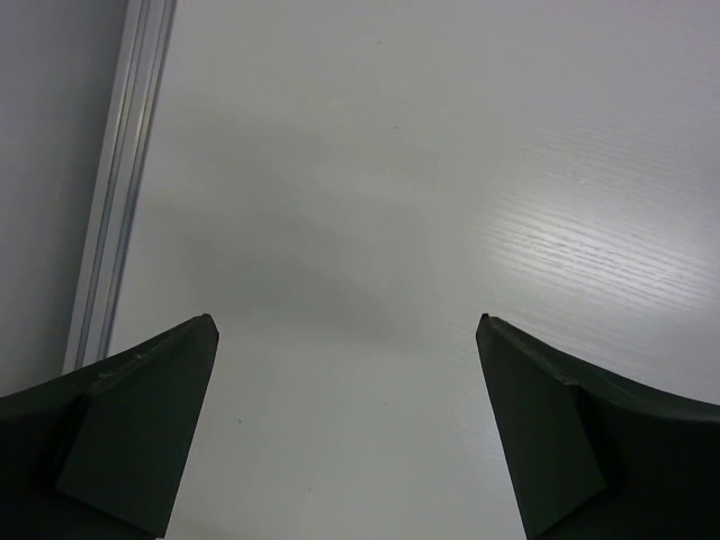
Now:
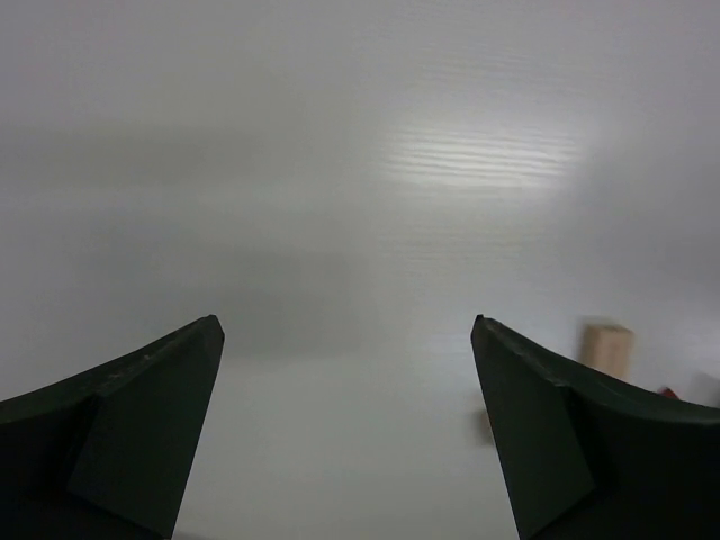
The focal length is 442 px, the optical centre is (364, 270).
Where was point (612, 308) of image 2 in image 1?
out of view
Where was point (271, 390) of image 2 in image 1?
[403, 491]
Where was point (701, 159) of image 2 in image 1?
out of view
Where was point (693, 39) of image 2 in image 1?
out of view
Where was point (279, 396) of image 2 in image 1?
[408, 498]
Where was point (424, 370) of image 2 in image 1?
hidden
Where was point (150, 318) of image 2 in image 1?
[319, 393]
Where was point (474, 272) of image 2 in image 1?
hidden
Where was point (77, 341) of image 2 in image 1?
[253, 392]
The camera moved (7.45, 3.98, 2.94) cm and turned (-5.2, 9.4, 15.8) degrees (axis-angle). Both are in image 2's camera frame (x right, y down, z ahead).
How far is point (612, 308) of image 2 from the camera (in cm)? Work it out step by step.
In image 1: out of view, so can't triangulate
Depth ~ 29.5 cm
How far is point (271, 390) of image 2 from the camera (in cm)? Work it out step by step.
In image 1: (403, 491)
Lens distortion: small
With the camera's turn undone = (403, 491) rotated by (5.2, -9.4, -15.8) degrees = (382, 433)
Shift in x = 382 - 271 = 111 px
Pixels from centre = 382 - 364 = 18 px
Depth = (focal length * move right - pixels from centre * move ahead) / shift = (442 * 7.45 - 18 * 2.94) / 111 = (3292.9 - 52.92) / 111 = 3239.98 / 111 = 29.2 cm
